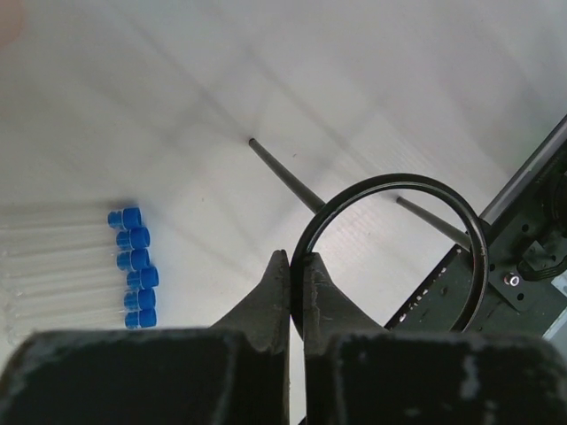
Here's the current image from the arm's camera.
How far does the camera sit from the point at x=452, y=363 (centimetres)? 3 centimetres
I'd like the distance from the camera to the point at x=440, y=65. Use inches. 10 inches
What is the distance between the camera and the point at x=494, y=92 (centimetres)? 27 centimetres
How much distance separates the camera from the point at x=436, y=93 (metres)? 0.26 metres
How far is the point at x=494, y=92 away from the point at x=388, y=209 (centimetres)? 12 centimetres
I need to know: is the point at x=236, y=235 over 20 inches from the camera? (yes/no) no
